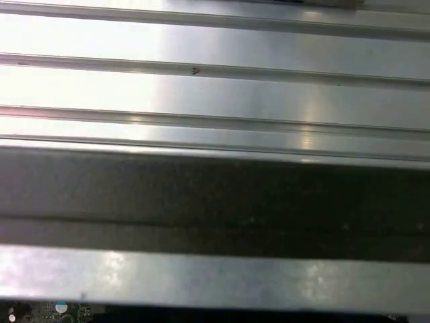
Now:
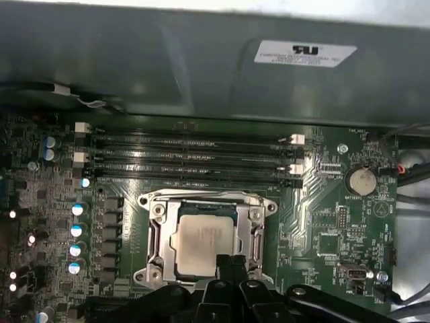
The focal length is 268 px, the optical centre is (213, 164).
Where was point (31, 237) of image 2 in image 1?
[10, 316]
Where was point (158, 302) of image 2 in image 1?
on the gripper
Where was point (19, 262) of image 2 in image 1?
out of view
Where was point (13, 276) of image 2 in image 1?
out of view
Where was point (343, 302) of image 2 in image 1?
on the gripper
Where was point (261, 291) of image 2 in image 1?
on the gripper
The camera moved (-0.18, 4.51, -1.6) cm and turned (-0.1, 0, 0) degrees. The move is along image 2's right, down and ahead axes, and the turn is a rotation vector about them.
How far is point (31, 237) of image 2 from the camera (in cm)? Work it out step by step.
Same point in image 1: (10, 316)
Lens distortion: small
Without the rotation = (10, 316) rotated by (0.1, 0, 0) degrees = (10, 315)
Shift in y = 315 - 237 = 78 px
Pixels from centre = 315 - 164 = 151 px
Depth = (focal length * move down - pixels from centre * move ahead) / shift = (268 * 4.51 - 151 * (-1.6)) / 78 = (1208.68 - (-241.6)) / 78 = 1450.28 / 78 = 18.6 cm
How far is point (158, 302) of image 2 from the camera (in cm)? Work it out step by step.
Same point in image 1: it moves with the camera, so can't triangulate
Depth: about 10.3 cm
